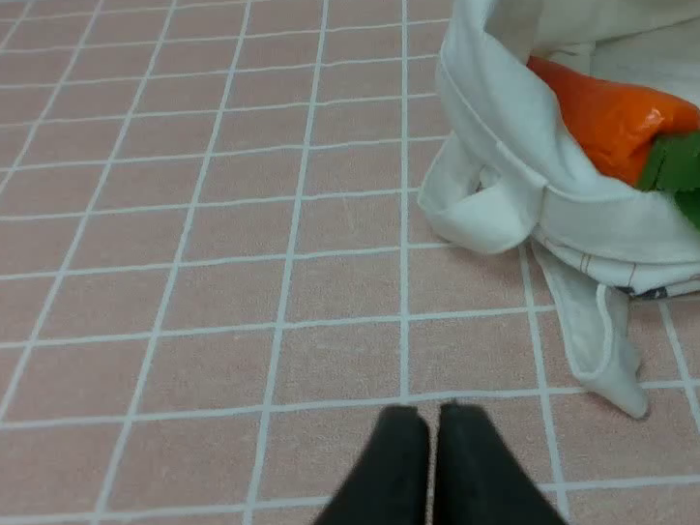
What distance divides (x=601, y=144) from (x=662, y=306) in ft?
0.212

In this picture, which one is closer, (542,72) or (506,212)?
(506,212)

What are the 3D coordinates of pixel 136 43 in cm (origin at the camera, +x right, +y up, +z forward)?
(-12.1, 12.5, 50.9)

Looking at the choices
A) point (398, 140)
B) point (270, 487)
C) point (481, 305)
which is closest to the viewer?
point (270, 487)

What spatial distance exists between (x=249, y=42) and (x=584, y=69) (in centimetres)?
19.4

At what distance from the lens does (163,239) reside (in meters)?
0.377

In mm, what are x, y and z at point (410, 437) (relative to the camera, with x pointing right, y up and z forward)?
(7, -21, 103)

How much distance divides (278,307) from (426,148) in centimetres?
11.5

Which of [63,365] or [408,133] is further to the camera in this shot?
[408,133]

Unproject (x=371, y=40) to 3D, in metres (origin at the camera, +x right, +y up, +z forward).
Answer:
(0.012, 0.123, 0.483)

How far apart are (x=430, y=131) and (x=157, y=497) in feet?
0.702

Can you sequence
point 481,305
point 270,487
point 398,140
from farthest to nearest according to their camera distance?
point 398,140 → point 481,305 → point 270,487

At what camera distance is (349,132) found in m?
0.420

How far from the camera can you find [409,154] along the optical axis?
40.1 centimetres

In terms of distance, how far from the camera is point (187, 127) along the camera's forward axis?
440 mm

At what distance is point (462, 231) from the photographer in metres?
0.315

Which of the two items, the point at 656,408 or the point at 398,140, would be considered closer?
the point at 656,408

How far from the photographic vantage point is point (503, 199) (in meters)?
0.297

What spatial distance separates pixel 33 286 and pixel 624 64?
0.930 feet

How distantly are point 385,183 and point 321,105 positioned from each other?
7.5 cm

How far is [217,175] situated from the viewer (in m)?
0.406

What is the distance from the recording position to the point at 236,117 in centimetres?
44.2

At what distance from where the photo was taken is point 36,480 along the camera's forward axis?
29.3cm
